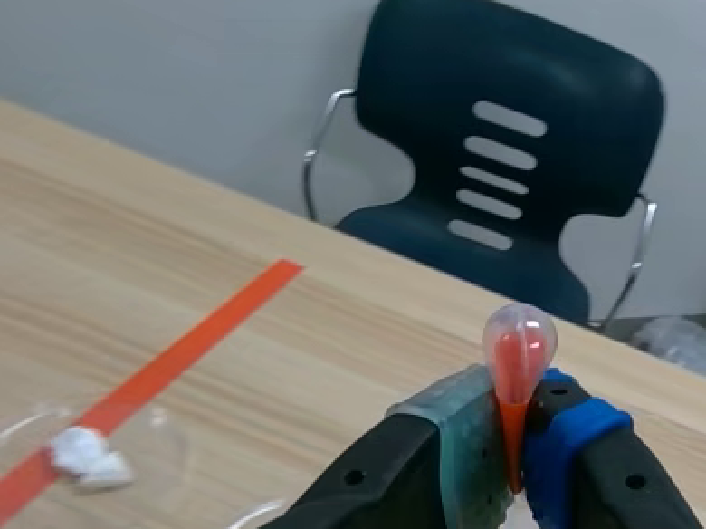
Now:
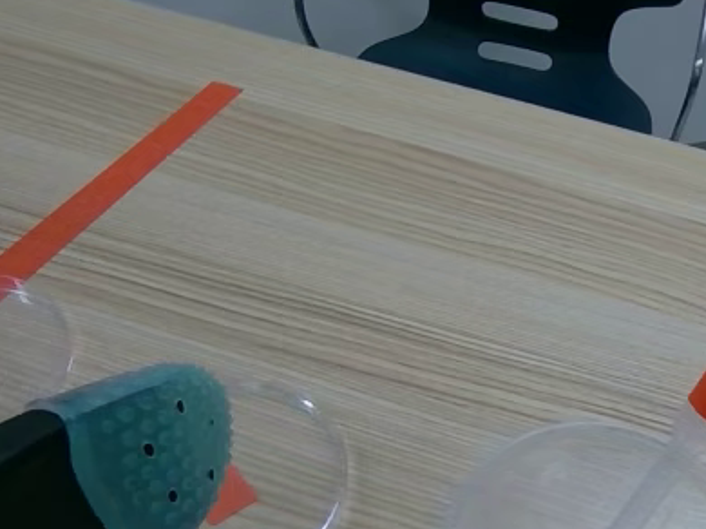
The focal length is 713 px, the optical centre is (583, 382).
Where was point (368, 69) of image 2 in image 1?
[392, 259]
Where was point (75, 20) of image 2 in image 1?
[175, 197]
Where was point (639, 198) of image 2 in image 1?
[600, 387]
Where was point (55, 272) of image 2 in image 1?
[168, 398]
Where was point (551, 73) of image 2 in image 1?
[510, 253]
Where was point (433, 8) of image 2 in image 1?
[416, 188]
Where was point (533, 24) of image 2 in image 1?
[499, 212]
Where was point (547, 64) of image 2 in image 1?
[507, 245]
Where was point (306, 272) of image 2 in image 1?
[358, 418]
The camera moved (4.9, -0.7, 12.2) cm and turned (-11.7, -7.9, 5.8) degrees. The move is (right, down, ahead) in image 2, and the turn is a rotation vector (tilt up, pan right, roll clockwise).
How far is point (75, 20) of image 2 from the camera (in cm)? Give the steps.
In image 1: (175, 197)
Lens distortion: too large to triangulate
Depth by eye ≈ 42.7 cm
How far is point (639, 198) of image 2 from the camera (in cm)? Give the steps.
In image 1: (600, 387)
Lens distortion: small
With the camera's turn undone = (600, 387) rotated by (11.7, 7.9, -5.8) degrees = (694, 232)
Parallax in x = 694 - 639 = 55 px
Pixels from centre = 694 - 583 = 111 px
Depth = (focal length · move right - pixels from centre · move ahead) / parallax = (713 · 4.9 - 111 · 12.2) / 55 = (3493.7 - 1354.2) / 55 = 2139.5 / 55 = 38.9 cm
